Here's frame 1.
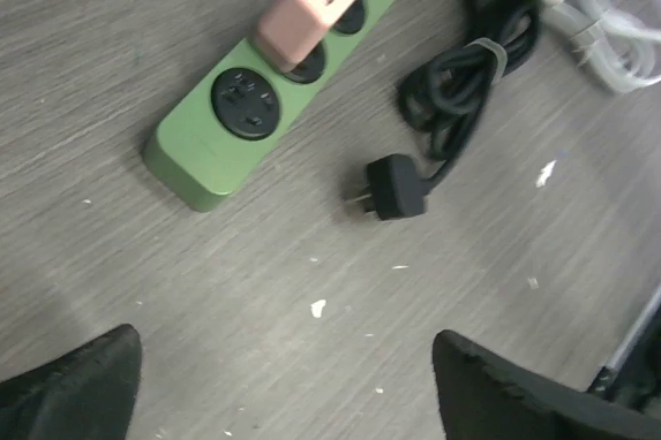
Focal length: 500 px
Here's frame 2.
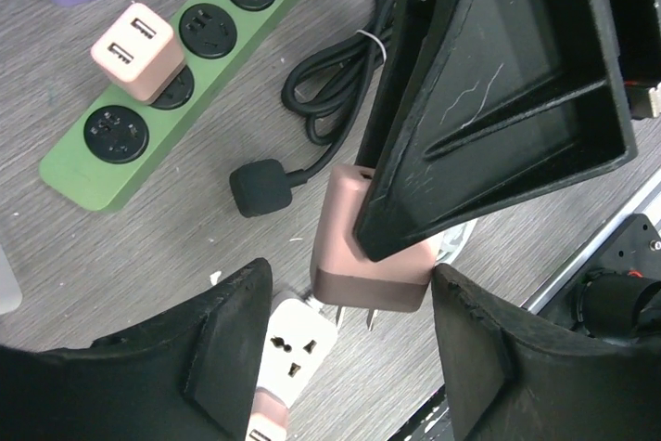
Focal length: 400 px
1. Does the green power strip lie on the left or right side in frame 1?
left
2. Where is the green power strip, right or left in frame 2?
left
